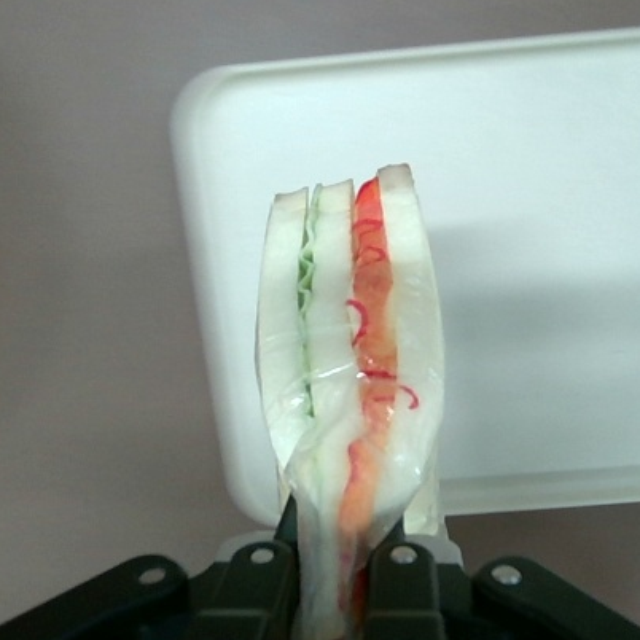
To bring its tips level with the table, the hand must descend 20 cm.
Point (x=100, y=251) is 0 cm above the table.
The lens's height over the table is 35 cm.
